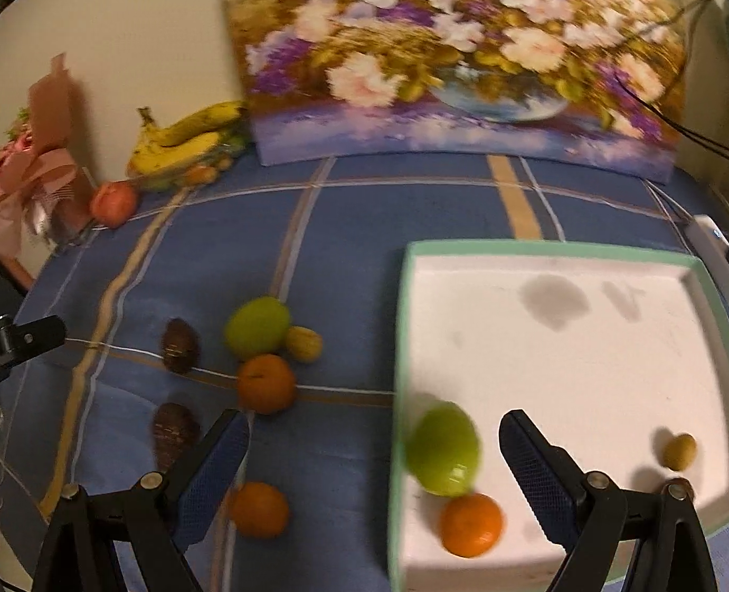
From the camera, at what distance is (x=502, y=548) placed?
0.417 feet

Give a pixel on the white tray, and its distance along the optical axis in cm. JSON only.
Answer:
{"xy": [558, 248], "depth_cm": 21.4}

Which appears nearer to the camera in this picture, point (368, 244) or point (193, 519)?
point (193, 519)

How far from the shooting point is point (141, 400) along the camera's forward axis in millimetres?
217

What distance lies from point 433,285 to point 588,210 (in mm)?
201

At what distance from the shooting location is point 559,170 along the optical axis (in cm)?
31.9

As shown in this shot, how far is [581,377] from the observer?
177 mm

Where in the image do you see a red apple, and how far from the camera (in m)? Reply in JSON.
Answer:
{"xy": [113, 203], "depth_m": 0.376}

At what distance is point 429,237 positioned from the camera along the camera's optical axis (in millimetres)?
268

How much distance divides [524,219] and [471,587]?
0.286 metres

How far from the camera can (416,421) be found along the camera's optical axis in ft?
0.596

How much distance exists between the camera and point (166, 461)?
0.167 m

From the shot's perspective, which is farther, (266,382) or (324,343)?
(324,343)

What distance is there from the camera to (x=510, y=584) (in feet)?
0.367

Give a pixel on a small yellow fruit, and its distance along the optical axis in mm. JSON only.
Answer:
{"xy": [303, 344], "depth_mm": 211}

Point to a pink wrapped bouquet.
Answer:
(30,172)

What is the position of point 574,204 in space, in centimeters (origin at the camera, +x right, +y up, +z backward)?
(21.7, 10.0, -27.7)

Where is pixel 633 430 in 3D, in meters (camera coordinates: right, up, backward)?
(0.179, -0.085, -0.146)

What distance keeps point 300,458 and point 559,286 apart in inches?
8.87

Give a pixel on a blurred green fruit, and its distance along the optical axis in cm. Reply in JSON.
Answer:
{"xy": [445, 449], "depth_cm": 14.1}

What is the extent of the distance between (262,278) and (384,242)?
109mm

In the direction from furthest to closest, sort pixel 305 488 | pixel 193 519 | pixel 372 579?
pixel 305 488 → pixel 372 579 → pixel 193 519

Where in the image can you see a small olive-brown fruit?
(681, 451)
